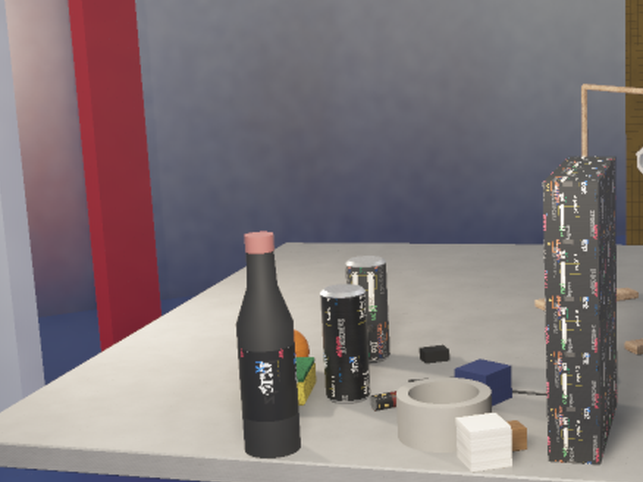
From where the camera stands, is the can at 376,301 or the cube at 483,443 closer?
cube

How far would I have to move to get from the can at 376,301 to point 601,409 in a straight line? (Unit: m) Digits only.
0.425

Quick one: depth of point 601,409? (Unit: m) Digits only.
1.131

Need depth of the bottle at 266,357 from the camera. (Unit: m) Digits only.
1.182

What distance separates point 608,362 from the camera? (Unit: m) Digits only.
1.198

If I drew a straight line from the bottle at 266,357 to the cube at 483,443, how long would it be? (Unit: m) Digits only.
0.235

Which sits closer to the camera, point 574,324 or point 624,381, in this frame?
point 574,324

Point 253,393 is how far from the camera? (Unit: m) Digits only.
1.193

